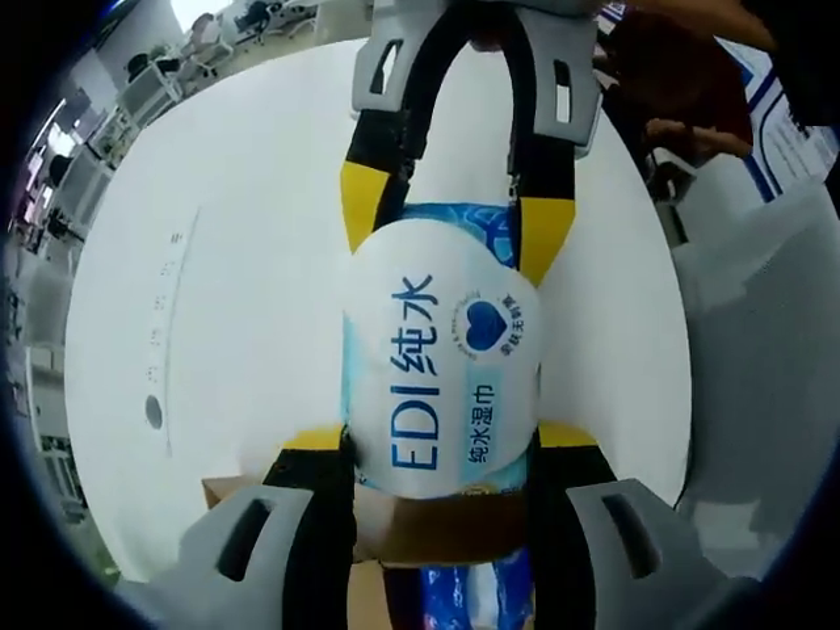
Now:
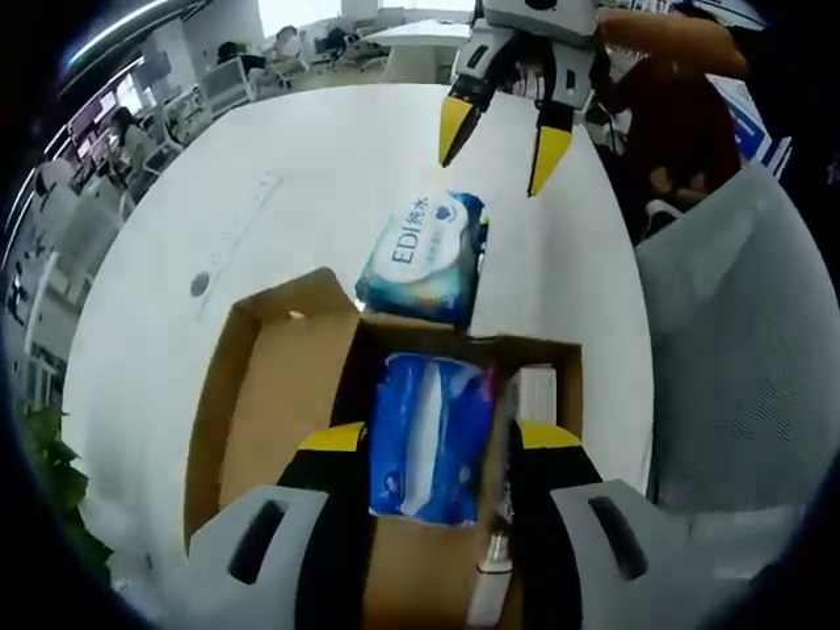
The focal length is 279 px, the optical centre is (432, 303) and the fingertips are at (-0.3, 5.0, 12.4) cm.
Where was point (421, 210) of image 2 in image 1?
[426, 323]
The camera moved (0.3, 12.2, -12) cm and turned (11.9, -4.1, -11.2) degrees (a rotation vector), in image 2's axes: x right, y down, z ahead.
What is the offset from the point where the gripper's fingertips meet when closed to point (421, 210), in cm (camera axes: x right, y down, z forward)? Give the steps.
In image 1: (426, 323)
Lens distortion: small
Without the rotation = (426, 323) rotated by (-11.9, 4.1, 11.2) degrees = (436, 383)
Disparity in y = 383 - 210 = 173 px
Pixels from centre = 383 - 303 = 80 px
Depth = (focal length * move down - pixels from centre * move ahead) / disparity = (279 * 12.2 - 80 * (-12)) / 173 = (3403.8 - (-960)) / 173 = 4363.8 / 173 = 25.2 cm
Right of the camera ≈ -1.0 cm
Down from the camera ≈ -8.8 cm
From the fingertips = (right, down, depth) - fingertips = (-1.0, -8.8, 25.2) - (-0.3, 5.0, 12.4) = (-0.7, -13.8, 12.8) cm
Is that point where the fingertips would close? no
